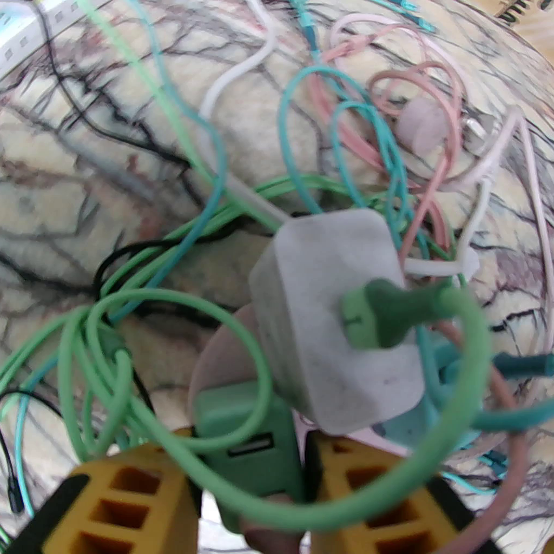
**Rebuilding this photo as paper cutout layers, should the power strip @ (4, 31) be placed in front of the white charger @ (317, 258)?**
no

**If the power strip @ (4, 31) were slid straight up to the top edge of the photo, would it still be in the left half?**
yes

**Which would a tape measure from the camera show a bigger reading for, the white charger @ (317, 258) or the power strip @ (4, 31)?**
the power strip

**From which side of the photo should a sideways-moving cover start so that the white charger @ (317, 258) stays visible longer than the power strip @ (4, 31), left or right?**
left

